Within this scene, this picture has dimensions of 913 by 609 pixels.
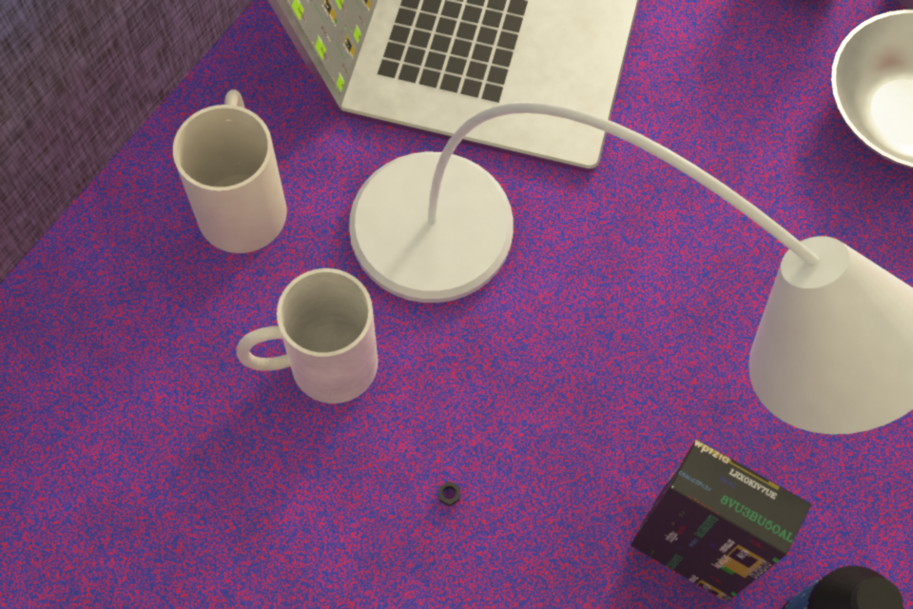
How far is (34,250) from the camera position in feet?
3.480

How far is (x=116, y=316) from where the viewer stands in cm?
103.9

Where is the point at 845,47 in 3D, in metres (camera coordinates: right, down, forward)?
(0.339, -0.225, 1.106)

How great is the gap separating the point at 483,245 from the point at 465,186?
0.057 meters

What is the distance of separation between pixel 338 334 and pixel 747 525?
38.0cm

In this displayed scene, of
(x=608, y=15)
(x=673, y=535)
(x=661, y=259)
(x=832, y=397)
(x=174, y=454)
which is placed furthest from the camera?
(x=608, y=15)

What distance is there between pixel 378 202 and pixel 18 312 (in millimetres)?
309

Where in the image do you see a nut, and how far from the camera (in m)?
(454, 488), 0.982 m

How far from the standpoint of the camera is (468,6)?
1150 millimetres

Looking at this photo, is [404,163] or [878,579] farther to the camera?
[404,163]

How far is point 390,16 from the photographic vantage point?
3.756ft

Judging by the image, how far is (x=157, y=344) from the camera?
103.0 centimetres

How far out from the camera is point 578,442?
100.5cm

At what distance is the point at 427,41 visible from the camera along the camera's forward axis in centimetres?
113.4

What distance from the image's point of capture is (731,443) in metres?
1.007

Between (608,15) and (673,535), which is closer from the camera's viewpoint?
(673,535)

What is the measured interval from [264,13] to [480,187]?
0.271 metres

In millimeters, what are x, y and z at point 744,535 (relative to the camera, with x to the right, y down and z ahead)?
(184, 148, 812)
